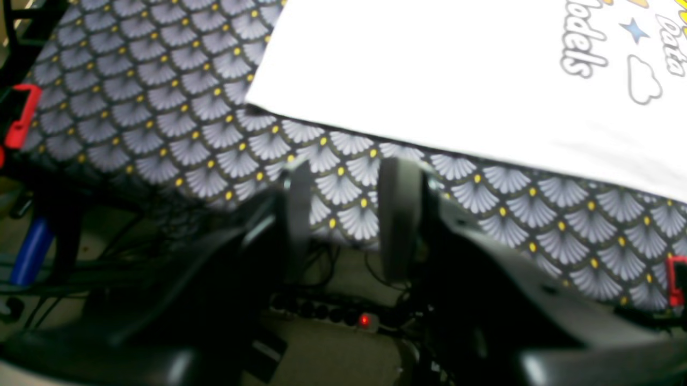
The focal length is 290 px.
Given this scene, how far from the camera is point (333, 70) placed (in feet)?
0.784

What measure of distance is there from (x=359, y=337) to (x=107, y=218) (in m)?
0.948

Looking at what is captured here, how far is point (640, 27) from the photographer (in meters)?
0.241

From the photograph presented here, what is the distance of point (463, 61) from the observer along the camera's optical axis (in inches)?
9.34

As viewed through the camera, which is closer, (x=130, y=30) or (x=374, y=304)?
(x=130, y=30)

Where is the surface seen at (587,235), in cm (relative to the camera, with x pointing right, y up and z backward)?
(16.4, -2.7, -19.9)

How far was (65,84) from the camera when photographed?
0.240 meters

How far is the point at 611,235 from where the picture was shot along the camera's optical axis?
19.9cm

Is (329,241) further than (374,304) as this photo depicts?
No

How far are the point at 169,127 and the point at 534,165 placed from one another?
0.916 ft

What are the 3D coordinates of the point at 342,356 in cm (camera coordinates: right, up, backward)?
(-2.0, -47.9, -86.5)

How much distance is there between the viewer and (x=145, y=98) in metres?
0.236

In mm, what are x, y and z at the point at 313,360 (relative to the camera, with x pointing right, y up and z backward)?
(-106, -490, -864)

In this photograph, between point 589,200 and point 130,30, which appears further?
point 130,30

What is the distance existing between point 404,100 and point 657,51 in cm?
21.4

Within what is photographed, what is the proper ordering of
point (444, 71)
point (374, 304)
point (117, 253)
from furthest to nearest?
point (117, 253), point (374, 304), point (444, 71)

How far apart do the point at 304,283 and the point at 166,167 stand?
0.753 m

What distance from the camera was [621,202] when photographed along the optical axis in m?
0.204

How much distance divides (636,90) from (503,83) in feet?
0.338

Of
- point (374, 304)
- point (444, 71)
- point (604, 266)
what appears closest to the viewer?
point (604, 266)

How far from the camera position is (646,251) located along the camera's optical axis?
0.641 feet

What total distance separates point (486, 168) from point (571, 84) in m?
0.101

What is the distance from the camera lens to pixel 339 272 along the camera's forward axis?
924mm
